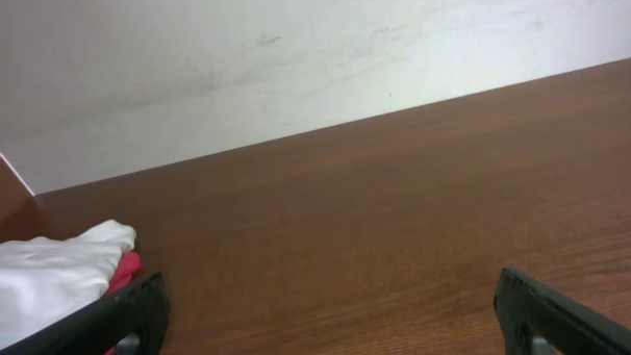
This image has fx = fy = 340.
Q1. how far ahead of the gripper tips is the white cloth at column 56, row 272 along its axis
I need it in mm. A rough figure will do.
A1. 158

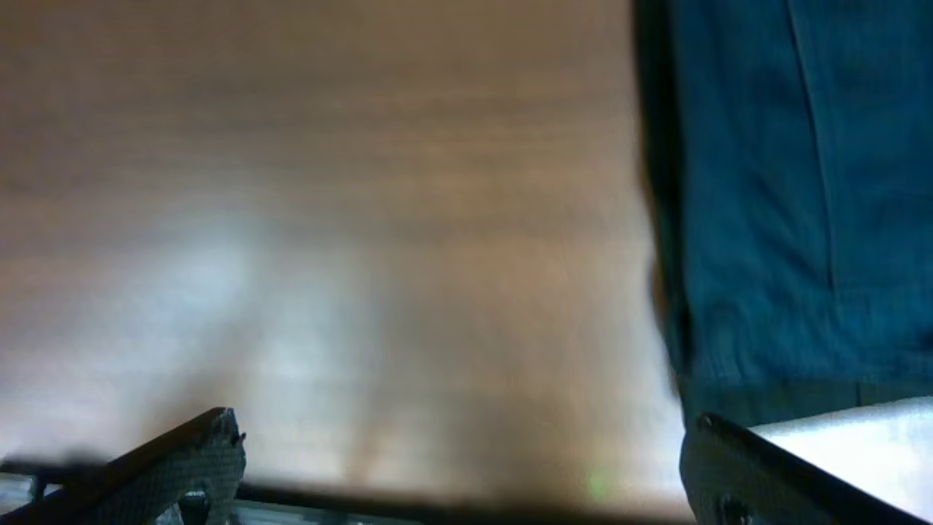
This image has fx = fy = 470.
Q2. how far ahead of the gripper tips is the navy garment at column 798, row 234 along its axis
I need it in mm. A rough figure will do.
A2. 135

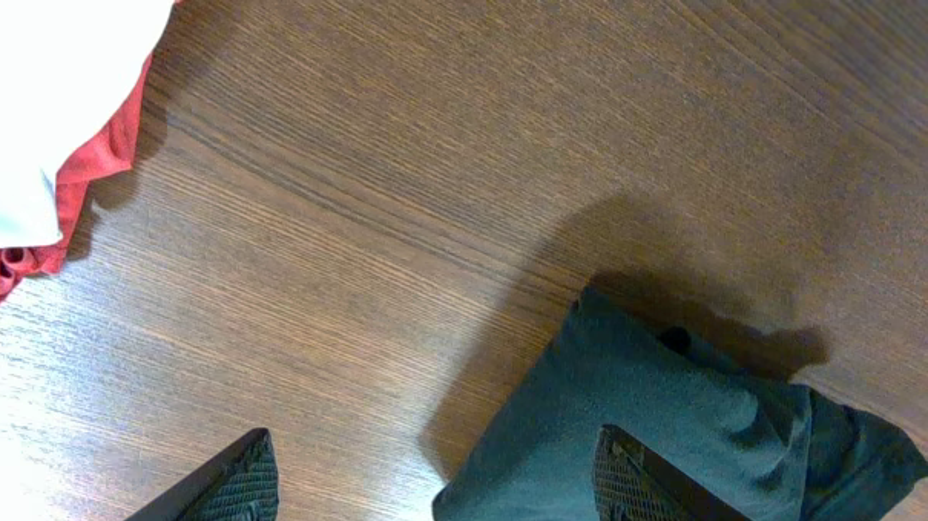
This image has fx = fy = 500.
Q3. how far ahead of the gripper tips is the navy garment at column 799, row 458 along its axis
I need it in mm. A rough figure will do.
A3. 143

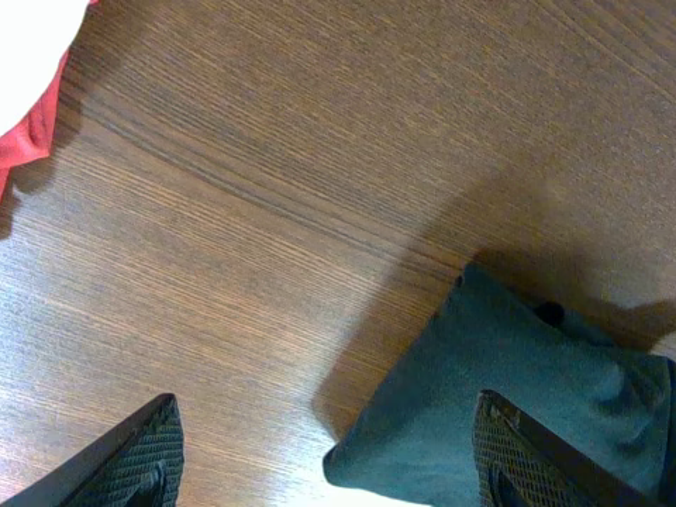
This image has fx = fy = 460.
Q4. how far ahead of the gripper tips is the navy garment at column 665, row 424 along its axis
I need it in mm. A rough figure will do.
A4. 145

